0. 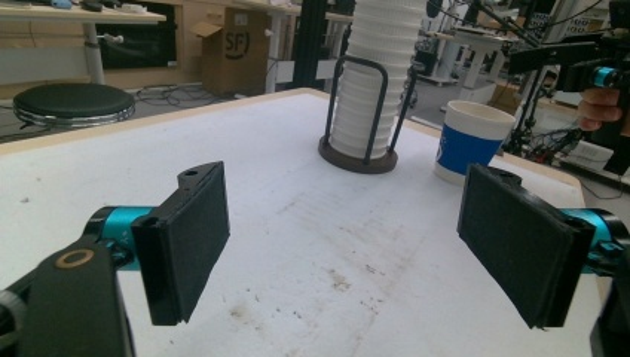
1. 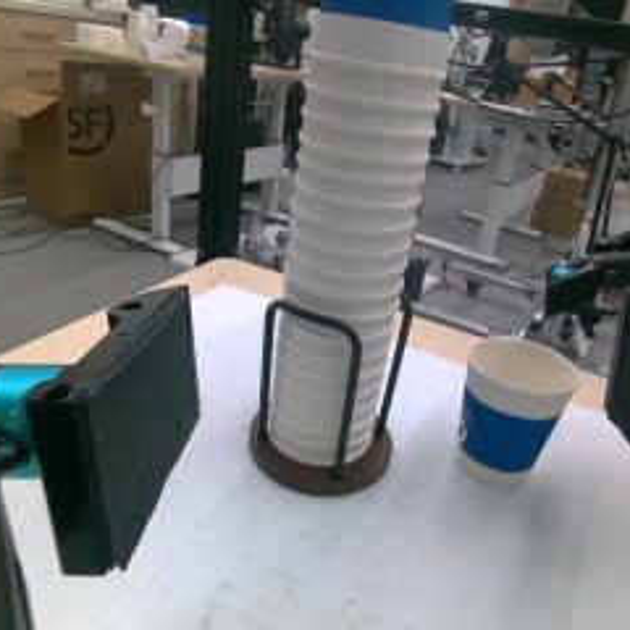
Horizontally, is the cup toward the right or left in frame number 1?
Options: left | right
right
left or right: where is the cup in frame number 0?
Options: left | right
right
